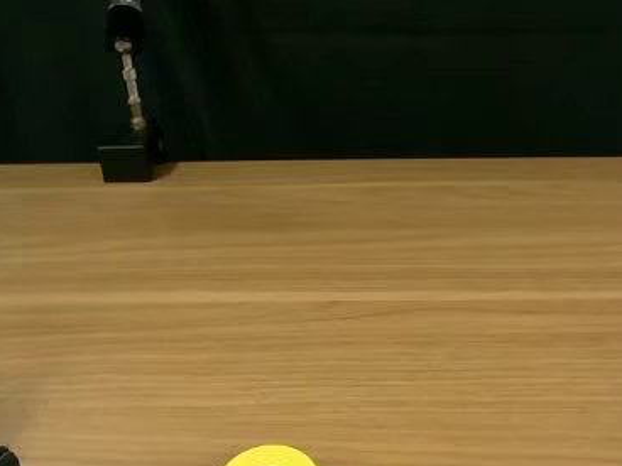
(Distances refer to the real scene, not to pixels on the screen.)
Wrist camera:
Query: What's the as-the-crow-flies distance from the spot at pixel (430, 171) to the spot at pixel (450, 232)? Reply in plain English.
Result: That's roughly 114 millimeters.
Query: Note to self: check how much farther the spot at pixel (479, 59) is from the camera than the spot at pixel (163, 360). Reply in plain English.
Result: That's about 307 millimeters.
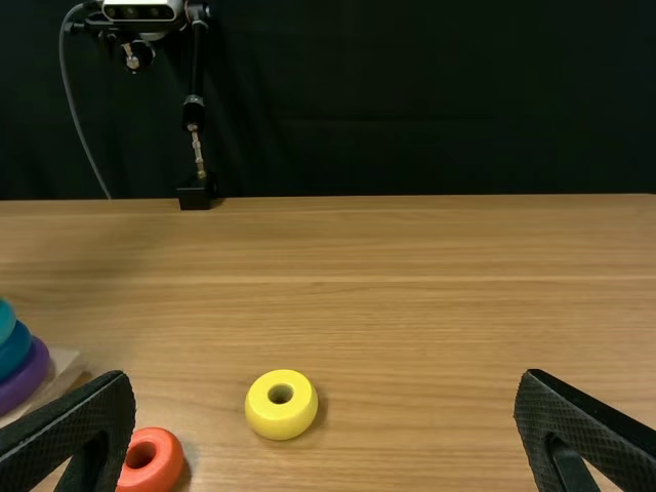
Query: What's the as-the-crow-flies distance from the spot at pixel (476, 439) to the spot at pixel (152, 15)? Reply in plain English.
Result: That's roughly 510 millimeters.
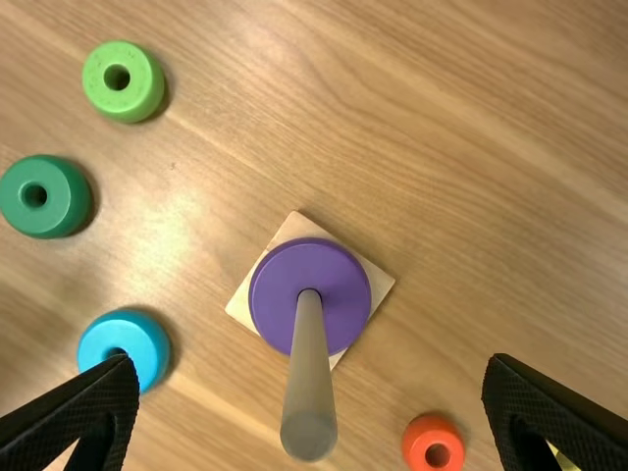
Query: What's the as-the-crow-flies distance from the spot at pixel (539, 319) to the spot at pixel (492, 411)? Reply in plain English.
Result: That's roughly 222 millimeters.
